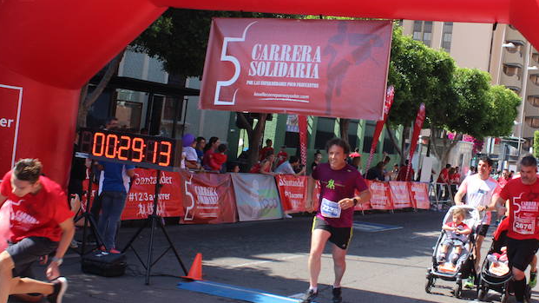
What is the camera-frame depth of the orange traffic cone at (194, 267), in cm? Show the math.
Edge pixels: (201, 253), (189, 280)
Real span parallel to the image plane ~ 34.6 cm
Span in the image = sqrt((201 - 189)**2 + (280 - 253)**2) = 30 px
Focal length ~ 750 px
Distance = focal length * real span / span in the image = 750 * 34.6 / 30 = 865.0 cm
